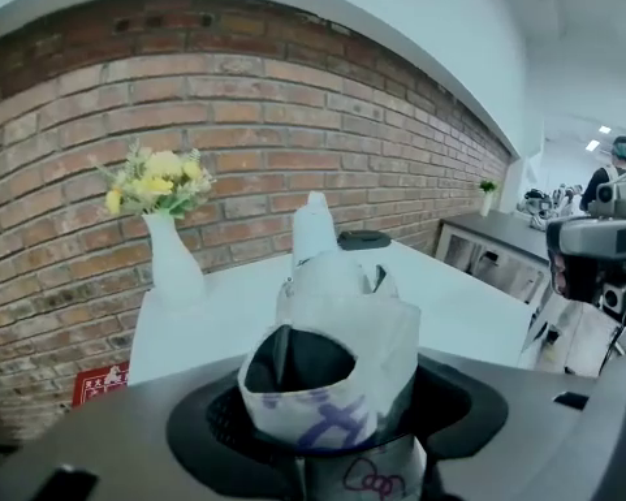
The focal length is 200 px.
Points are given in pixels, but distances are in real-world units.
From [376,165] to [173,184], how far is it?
0.606 metres

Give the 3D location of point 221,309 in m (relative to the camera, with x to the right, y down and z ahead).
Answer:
(-0.186, 0.117, 0.375)

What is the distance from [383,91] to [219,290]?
779mm

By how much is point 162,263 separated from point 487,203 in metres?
1.788

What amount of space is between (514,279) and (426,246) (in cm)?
180.0

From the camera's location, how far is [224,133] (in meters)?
0.396

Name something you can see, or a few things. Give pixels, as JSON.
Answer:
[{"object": "folded umbrella", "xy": [333, 314]}]

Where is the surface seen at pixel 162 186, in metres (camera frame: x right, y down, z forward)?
(-0.246, -0.103, 0.276)

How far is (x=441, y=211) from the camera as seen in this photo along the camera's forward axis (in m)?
0.999

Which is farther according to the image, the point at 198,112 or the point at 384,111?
the point at 384,111

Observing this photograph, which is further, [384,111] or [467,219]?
[467,219]

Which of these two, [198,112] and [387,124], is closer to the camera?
[198,112]

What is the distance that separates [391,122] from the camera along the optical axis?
601 mm

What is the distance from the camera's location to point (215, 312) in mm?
365

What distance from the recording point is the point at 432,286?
422mm

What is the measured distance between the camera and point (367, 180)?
64.6 centimetres

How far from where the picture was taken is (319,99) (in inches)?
18.21

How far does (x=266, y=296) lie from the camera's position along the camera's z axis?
0.417m
